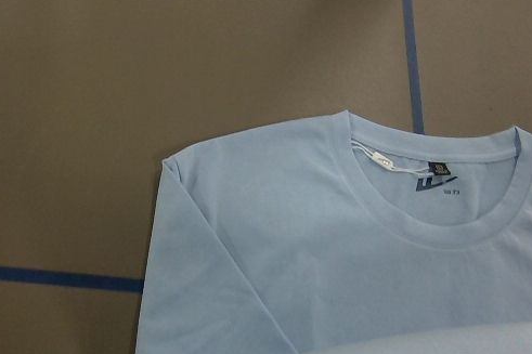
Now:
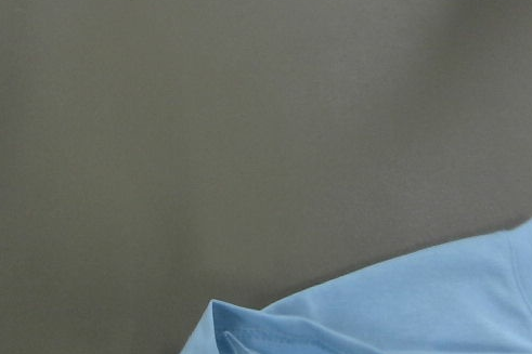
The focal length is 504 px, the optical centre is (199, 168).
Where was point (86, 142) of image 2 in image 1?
[96, 51]
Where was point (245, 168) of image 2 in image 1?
[188, 72]
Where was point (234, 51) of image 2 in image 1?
[187, 4]
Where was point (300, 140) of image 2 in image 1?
[221, 59]
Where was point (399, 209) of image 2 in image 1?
[272, 100]
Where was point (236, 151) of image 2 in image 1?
[184, 62]
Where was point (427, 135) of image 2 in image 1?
[294, 61]
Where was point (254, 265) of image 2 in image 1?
[189, 123]
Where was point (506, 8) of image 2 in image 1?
out of view
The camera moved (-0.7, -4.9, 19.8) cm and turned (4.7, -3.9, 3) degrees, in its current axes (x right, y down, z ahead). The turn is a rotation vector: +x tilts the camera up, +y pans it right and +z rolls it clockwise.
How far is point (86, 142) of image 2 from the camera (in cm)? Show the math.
In image 1: (96, 51)
Lens distortion: small
Corrected for the turn = (96, 51) rotated by (-4.7, 3.9, -3) degrees = (128, 99)
Shift in y = 99 - 142 = -43 px
Pixels from centre = 99 - 168 = -69 px
Depth = (focal length · move down - pixels from centre · move ahead) / shift = (504 · (-4.9) - (-69) · 19.8) / (-43) = (-2469.6 - (-1366.2)) / (-43) = -1103.4 / (-43) = 25.7 cm
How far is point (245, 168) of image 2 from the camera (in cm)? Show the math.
In image 1: (188, 72)
Lens distortion: small
Corrected for the turn = (188, 72) rotated by (-4.7, 3.9, -3) degrees = (218, 114)
Shift in y = 114 - 168 = -54 px
Pixels from centre = 114 - 168 = -54 px
Depth = (focal length · move down - pixels from centre · move ahead) / shift = (504 · (-4.9) - (-54) · 19.8) / (-54) = (-2469.6 - (-1069.2)) / (-54) = -1400.4 / (-54) = 25.9 cm
